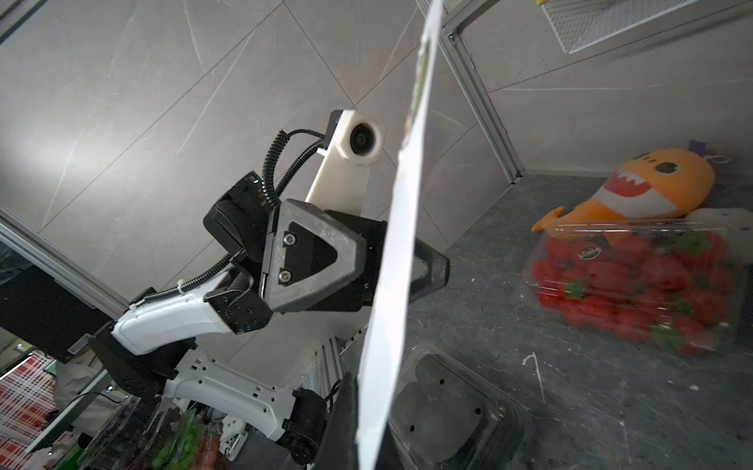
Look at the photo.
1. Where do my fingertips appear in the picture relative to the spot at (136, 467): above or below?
above
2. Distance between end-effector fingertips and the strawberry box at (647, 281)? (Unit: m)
0.42
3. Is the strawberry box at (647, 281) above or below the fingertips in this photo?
above
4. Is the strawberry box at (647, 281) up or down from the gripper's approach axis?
down
